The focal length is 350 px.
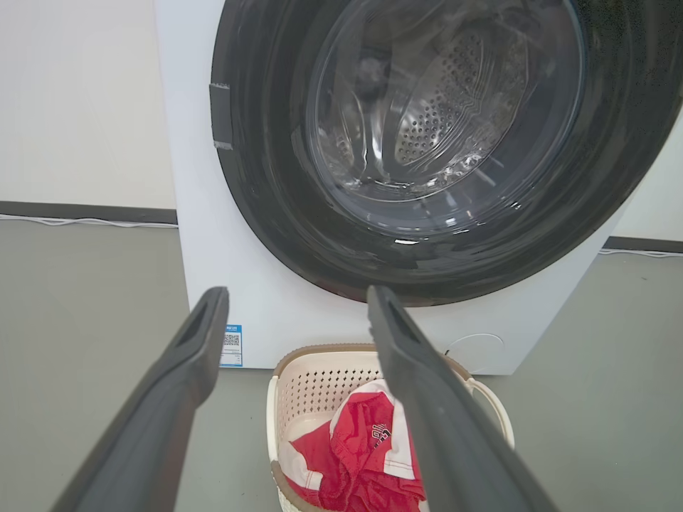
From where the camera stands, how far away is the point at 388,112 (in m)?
0.436

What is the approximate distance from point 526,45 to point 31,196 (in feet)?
4.212

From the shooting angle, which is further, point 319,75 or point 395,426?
point 395,426

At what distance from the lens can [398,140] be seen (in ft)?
1.506

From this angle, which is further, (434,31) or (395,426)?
(395,426)

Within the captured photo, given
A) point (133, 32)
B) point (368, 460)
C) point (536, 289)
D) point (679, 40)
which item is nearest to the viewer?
point (679, 40)

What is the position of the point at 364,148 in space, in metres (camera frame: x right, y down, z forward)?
(0.029, -0.140, 0.452)

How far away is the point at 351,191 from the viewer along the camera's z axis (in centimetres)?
46.0

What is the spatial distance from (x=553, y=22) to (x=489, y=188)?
7.59 inches

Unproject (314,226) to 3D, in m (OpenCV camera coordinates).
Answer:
(-0.035, -0.038, 0.439)

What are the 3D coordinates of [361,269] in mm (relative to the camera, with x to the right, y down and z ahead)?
(25, 18, 475)

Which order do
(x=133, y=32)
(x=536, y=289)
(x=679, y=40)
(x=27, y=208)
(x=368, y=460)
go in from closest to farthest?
1. (x=679, y=40)
2. (x=368, y=460)
3. (x=536, y=289)
4. (x=133, y=32)
5. (x=27, y=208)

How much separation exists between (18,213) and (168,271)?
0.601 m

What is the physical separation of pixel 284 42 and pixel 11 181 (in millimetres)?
1101

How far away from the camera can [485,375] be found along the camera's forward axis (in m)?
0.729

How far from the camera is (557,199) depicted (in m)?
0.458

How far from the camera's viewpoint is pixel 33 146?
860 millimetres

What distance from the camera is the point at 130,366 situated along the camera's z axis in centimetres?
60.6

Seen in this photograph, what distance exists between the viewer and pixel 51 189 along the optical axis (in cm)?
94.4

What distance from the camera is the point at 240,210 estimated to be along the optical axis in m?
0.408

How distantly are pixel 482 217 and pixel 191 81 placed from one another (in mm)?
392

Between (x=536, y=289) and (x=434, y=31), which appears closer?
(x=434, y=31)

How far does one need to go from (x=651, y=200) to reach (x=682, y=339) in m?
0.401
